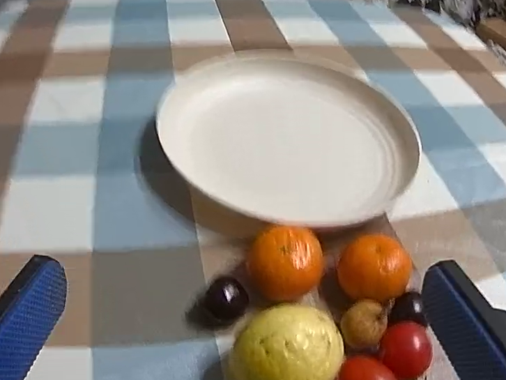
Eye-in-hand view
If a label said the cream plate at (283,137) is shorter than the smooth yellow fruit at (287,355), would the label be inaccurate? yes
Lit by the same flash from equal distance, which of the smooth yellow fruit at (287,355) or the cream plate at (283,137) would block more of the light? the cream plate
